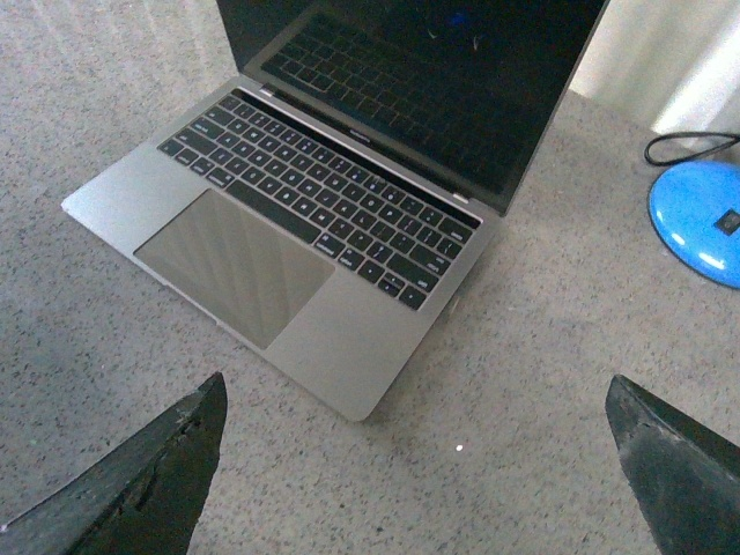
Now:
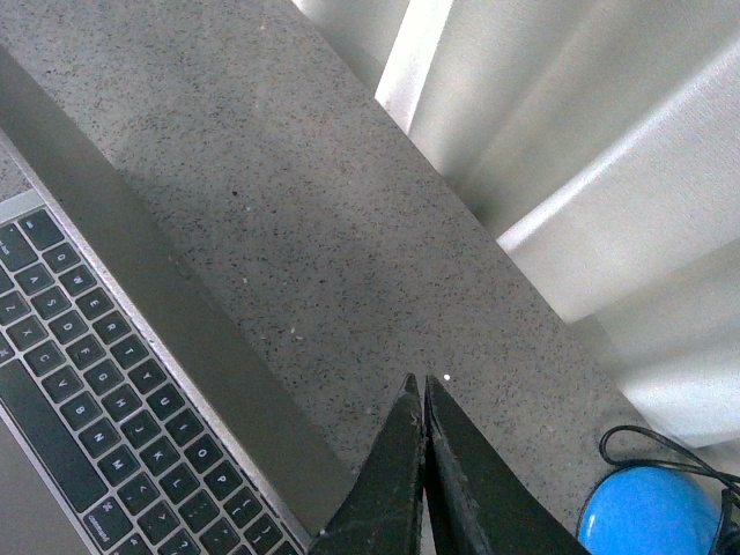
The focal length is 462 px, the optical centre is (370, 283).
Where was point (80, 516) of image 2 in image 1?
[311, 244]
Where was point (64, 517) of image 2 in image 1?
[301, 246]
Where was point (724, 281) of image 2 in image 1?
out of view
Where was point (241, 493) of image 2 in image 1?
[405, 218]
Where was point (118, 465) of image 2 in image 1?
[322, 217]
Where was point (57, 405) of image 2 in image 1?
[271, 196]
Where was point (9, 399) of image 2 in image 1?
[242, 198]
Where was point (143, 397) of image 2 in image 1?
[321, 183]
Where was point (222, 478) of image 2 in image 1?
[390, 212]
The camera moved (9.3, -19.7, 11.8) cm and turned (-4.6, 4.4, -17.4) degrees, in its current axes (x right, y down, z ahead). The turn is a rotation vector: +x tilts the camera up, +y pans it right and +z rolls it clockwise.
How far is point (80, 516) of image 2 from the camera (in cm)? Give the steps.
Match in image 1: (311, 244)
Lens distortion: small
With the camera's turn undone = (311, 244) rotated by (4.6, -4.4, 17.4) degrees = (295, 184)
Disparity in y = 184 - 516 = -332 px
Pixels from centre = 184 - 283 = -99 px
Depth = (focal length × move down - pixels from centre × move ahead) / disparity = (462 × (-19.7) - (-99) × 11.8) / (-332) = (-9101.4 - (-1168.2)) / (-332) = -7933.2 / (-332) = 23.9 cm
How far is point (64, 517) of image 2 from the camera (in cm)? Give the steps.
Match in image 1: (301, 246)
Lens distortion: small
With the camera's turn undone = (301, 246) rotated by (4.6, -4.4, 17.4) degrees = (284, 183)
Disparity in y = 183 - 517 = -334 px
Pixels from centre = 183 - 283 = -100 px
Depth = (focal length × move down - pixels from centre × move ahead) / disparity = (462 × (-19.7) - (-100) × 11.8) / (-334) = (-9101.4 - (-1180)) / (-334) = -7921.4 / (-334) = 23.7 cm
